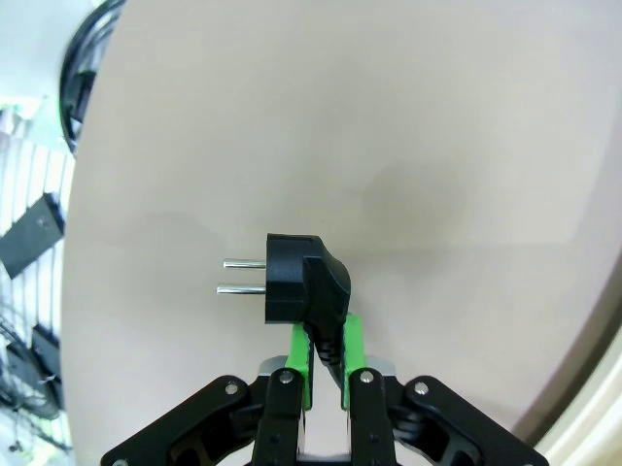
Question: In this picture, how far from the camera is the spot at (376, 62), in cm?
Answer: 17.5 centimetres

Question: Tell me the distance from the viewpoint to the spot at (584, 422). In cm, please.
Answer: 17.5 centimetres

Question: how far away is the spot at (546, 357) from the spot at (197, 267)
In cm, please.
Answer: 26.7 centimetres

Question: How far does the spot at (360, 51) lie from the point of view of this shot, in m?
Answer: 0.173 metres

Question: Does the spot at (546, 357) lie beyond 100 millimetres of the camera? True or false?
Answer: True

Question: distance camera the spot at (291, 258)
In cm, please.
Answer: 12.1 centimetres

